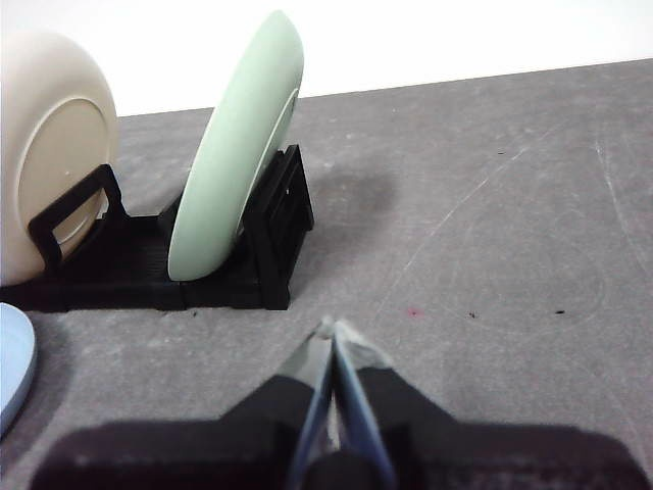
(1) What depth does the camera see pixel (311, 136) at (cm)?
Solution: I'd say 60.9 cm.
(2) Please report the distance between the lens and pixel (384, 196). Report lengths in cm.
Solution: About 44.5 cm from the camera.
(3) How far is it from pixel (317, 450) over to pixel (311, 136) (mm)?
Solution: Around 542 mm, point to point.
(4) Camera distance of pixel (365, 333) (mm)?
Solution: Roughly 298 mm from the viewpoint.
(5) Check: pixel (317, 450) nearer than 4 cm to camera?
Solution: No.
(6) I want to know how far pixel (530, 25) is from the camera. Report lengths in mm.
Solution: Maybe 658 mm.
